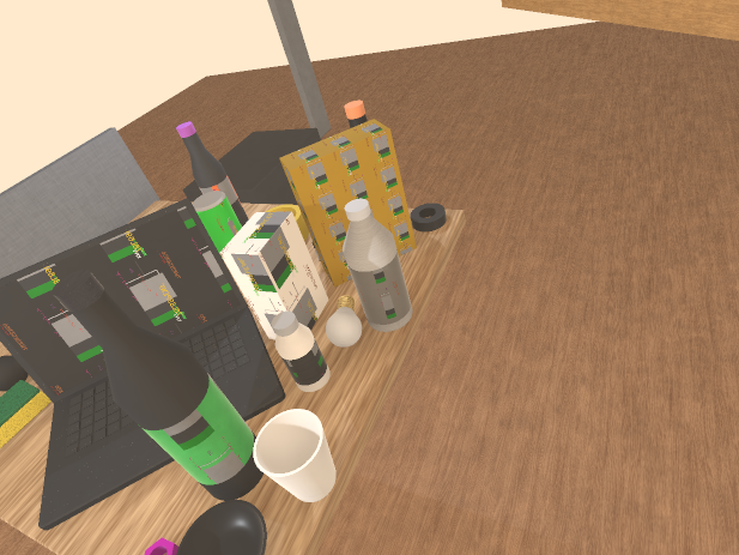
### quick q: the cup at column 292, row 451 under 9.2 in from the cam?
no

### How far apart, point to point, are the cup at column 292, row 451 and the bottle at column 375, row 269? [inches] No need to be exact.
around 9 in

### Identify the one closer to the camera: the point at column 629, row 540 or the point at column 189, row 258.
the point at column 189, row 258

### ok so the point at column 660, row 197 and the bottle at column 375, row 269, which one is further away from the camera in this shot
the point at column 660, row 197

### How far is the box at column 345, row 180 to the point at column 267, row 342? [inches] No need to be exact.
around 11 in

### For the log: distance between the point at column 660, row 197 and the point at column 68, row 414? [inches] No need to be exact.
around 89 in

